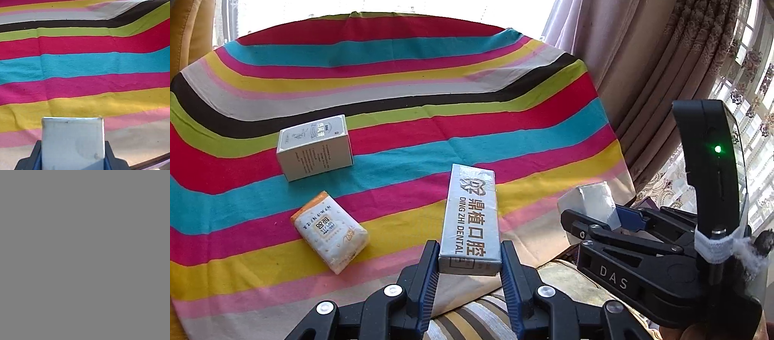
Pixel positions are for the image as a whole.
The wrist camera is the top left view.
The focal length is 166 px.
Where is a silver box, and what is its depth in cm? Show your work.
Pixel: (72, 150)
Edge pixels: (41, 151), (104, 151)
Apparent size = 104 - 41 = 63 px
Physical size ≈ 3.9 cm
Distance = focal length * physical size / apparent size = 166 * 3.9 / 63 = 10.3 cm
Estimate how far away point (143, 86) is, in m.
0.30
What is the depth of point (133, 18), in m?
0.40
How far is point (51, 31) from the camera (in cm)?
36.8
